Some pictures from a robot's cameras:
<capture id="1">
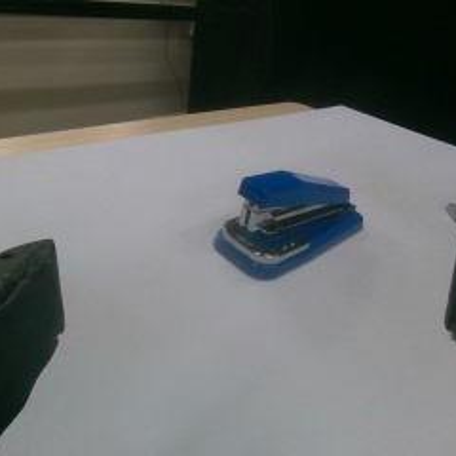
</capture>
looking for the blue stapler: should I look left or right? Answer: Right.
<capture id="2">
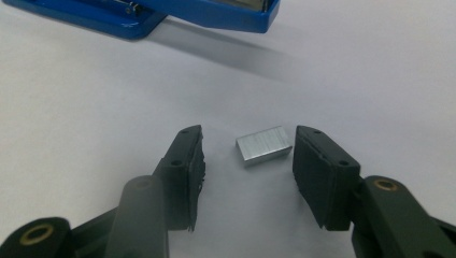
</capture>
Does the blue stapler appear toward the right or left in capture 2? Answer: Left.
